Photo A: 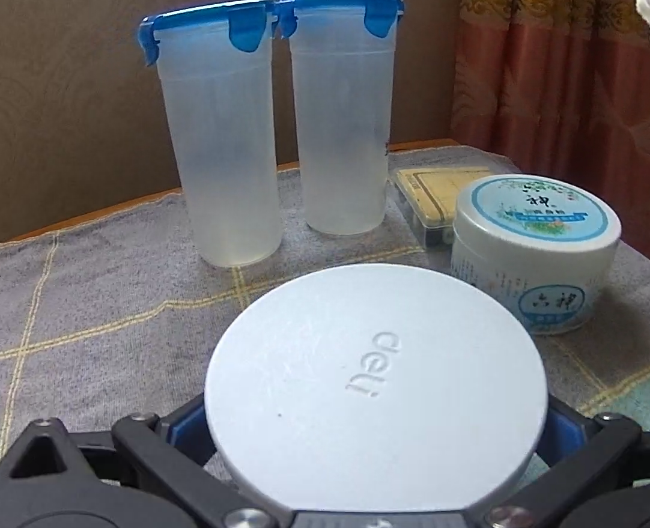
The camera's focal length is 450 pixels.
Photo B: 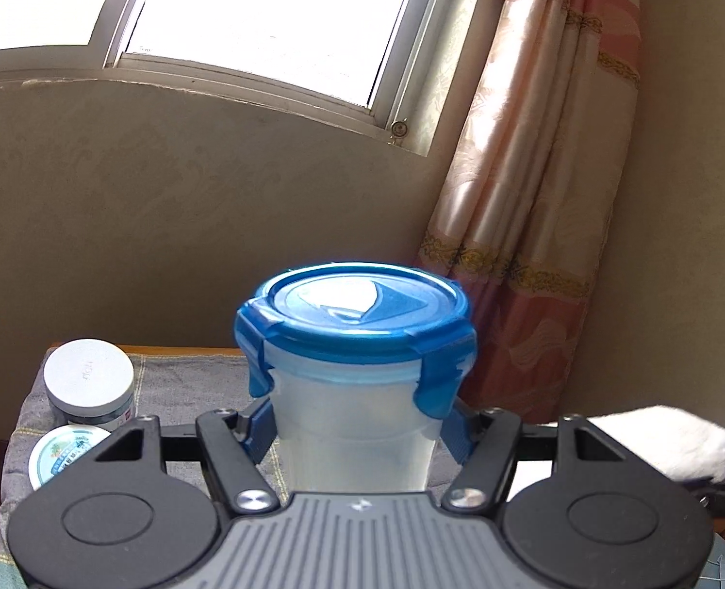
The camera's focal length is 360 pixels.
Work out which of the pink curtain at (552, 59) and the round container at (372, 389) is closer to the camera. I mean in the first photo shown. the round container
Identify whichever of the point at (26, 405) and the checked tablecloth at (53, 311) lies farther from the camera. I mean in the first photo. the checked tablecloth at (53, 311)
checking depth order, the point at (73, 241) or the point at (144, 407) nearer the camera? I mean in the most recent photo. the point at (144, 407)
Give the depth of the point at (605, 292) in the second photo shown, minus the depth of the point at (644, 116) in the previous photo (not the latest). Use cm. 37.2 cm
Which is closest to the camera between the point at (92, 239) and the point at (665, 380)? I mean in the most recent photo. the point at (92, 239)
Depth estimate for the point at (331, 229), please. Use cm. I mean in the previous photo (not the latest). 32.2 cm
